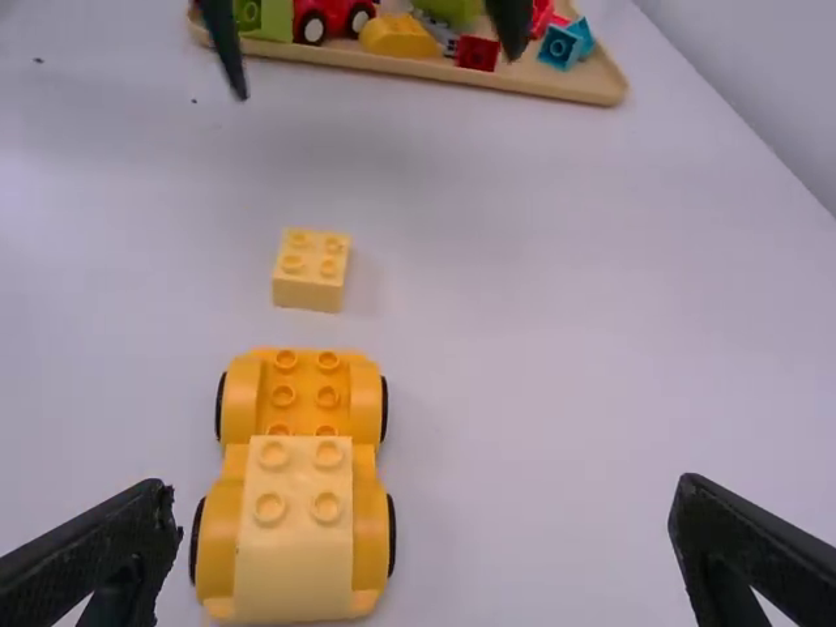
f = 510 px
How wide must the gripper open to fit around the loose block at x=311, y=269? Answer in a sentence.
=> Width-wise, the loose block at x=311, y=269 comes in at 0.031 m.
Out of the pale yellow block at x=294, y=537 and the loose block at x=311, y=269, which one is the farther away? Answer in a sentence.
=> Of the pale yellow block at x=294, y=537 and the loose block at x=311, y=269, the one farther from the camera is the loose block.
